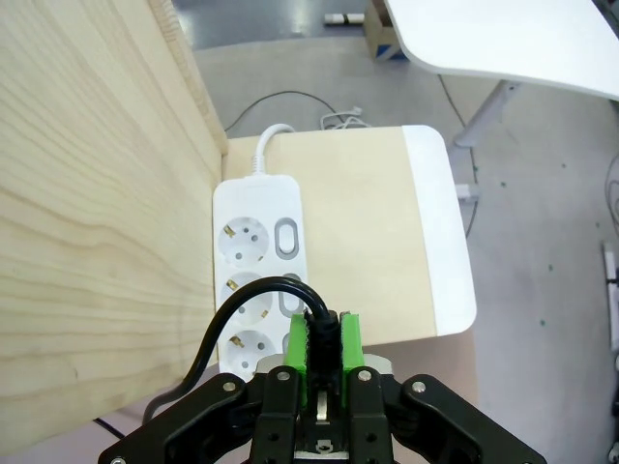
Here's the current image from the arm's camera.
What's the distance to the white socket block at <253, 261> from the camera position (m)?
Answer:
I'd estimate 0.258 metres.
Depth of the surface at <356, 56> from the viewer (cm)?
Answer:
Looks like 147.6 centimetres.
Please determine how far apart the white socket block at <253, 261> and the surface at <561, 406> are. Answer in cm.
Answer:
~160.4 centimetres
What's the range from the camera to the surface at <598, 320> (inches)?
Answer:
Looks like 47.1 inches.
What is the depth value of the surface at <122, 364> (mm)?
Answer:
About 108 millimetres from the camera.
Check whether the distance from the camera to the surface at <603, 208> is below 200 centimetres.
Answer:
yes
